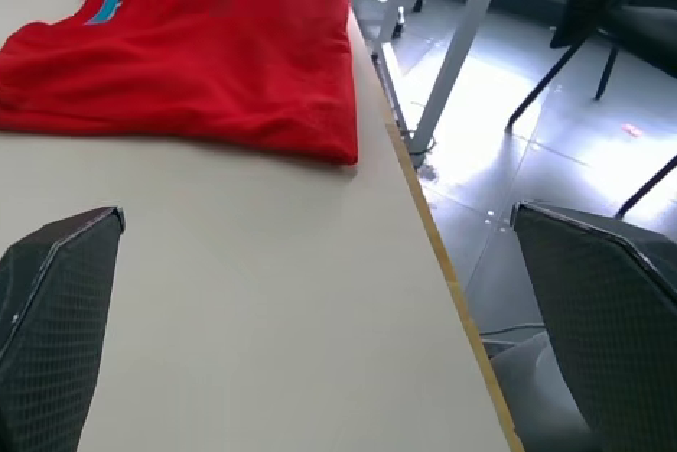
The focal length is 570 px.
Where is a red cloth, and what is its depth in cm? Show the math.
Location: (212, 48)
Edges: (26, 25), (351, 58)
Span in pixels = √((351 − 26)² + (58 − 25)²) = 327 px
Real span ≈ 21.7 cm
Depth = focal length × real span ÷ span in pixels = 570 × 21.7 ÷ 327 = 37.8 cm
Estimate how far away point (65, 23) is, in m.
0.383
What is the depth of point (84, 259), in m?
0.080
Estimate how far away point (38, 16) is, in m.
0.408
